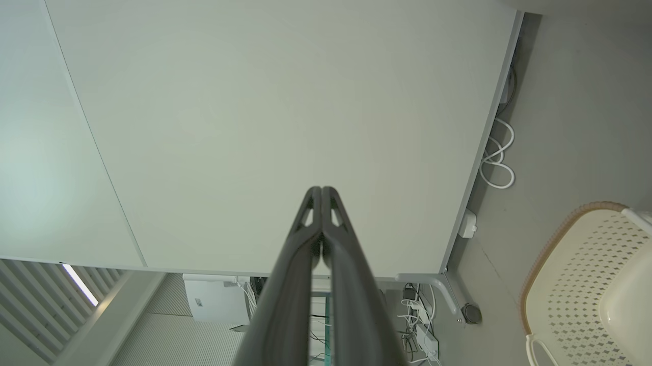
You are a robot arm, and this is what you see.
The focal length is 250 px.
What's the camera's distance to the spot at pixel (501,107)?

28.7 inches.

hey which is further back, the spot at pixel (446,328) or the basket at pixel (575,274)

The spot at pixel (446,328).

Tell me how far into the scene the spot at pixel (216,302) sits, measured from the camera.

42.9 inches.

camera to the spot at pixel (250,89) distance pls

26.1 inches.

